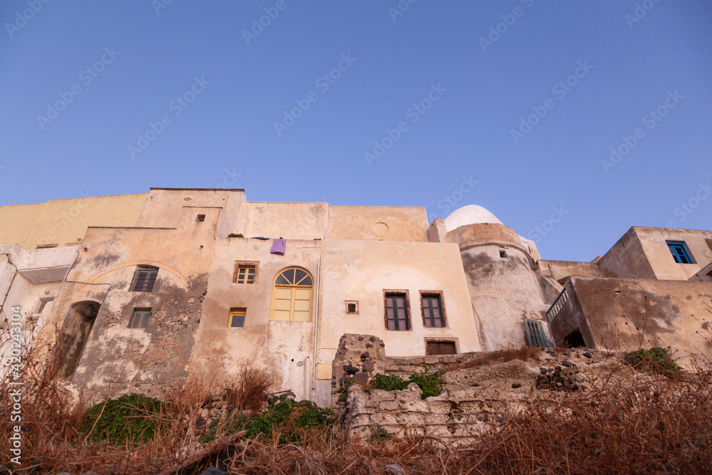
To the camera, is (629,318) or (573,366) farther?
(629,318)

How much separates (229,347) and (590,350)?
11.9 m

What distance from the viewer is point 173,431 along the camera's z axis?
785 centimetres

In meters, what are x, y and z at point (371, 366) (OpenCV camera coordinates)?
(0.38, 3.18, 10.94)

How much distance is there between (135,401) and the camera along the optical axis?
46.4 feet

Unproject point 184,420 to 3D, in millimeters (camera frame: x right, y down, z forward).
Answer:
(-3368, 3584, 8695)

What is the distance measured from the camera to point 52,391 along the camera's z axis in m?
7.57

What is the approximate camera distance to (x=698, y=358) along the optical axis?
13859mm

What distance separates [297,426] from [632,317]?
11.7 meters

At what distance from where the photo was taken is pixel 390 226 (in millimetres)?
26406

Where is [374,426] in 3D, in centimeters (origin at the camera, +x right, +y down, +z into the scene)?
(38, 377, 883)

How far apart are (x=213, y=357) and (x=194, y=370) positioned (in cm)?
78

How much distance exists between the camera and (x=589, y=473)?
18.6ft

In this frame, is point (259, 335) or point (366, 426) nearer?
point (366, 426)

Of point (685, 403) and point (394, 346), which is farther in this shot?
point (394, 346)

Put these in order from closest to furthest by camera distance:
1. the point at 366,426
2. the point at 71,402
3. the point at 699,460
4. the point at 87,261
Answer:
the point at 699,460
the point at 366,426
the point at 71,402
the point at 87,261

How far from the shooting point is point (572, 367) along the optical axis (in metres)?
9.52

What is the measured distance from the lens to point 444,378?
33.3 feet

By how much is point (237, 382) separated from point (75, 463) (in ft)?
29.7

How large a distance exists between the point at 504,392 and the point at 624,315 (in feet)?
27.7

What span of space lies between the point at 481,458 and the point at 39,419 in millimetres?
6970

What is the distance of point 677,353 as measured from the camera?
14102 millimetres

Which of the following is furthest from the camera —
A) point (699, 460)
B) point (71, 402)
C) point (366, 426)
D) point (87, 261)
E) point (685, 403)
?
point (87, 261)
